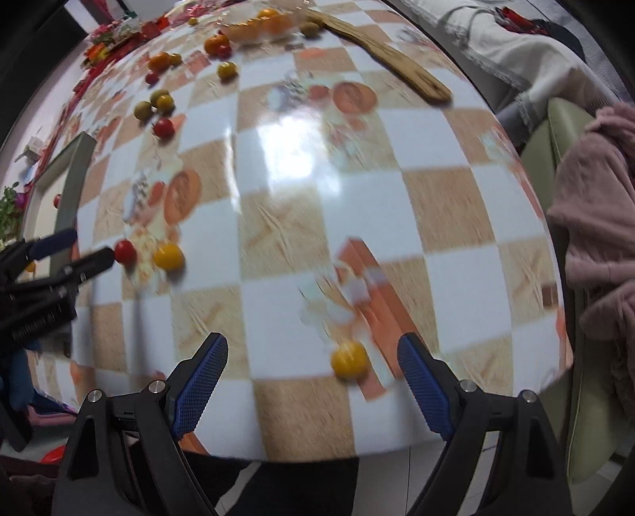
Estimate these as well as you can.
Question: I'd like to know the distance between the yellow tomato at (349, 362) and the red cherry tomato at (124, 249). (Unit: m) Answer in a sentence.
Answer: The distance of the yellow tomato at (349, 362) from the red cherry tomato at (124, 249) is about 0.199 meters.

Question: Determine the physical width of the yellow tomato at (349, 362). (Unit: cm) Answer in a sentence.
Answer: Measured across, the yellow tomato at (349, 362) comes to 2.2 centimeters.

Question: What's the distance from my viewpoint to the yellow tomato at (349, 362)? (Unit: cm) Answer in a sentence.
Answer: The depth of the yellow tomato at (349, 362) is 13.1 centimeters.

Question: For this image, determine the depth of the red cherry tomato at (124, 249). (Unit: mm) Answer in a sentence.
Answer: Relative to the camera, the red cherry tomato at (124, 249) sits at a depth of 165 millimeters.

